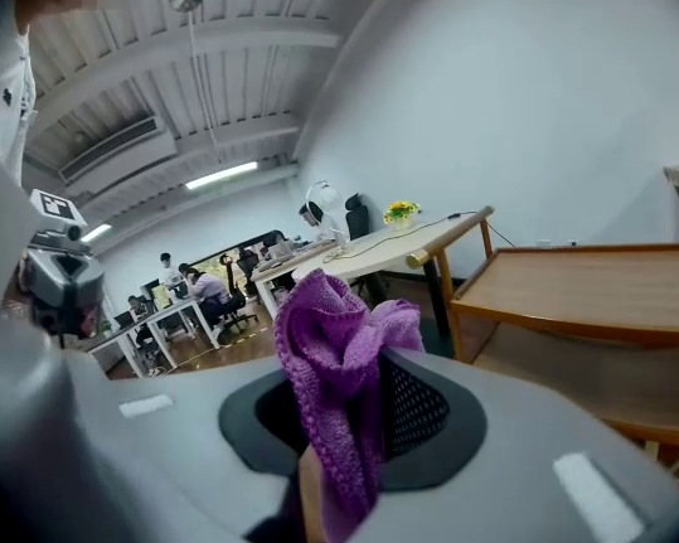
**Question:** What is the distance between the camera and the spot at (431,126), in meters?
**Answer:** ~1.008 m.

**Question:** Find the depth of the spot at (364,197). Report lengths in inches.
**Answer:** ~80.4 in.

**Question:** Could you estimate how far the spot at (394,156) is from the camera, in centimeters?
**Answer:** ~141.8 cm.

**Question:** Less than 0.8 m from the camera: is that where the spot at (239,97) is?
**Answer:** No.

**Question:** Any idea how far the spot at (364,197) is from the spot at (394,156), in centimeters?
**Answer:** ~66.8 cm.

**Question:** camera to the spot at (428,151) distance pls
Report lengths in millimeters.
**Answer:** ~1130 mm.

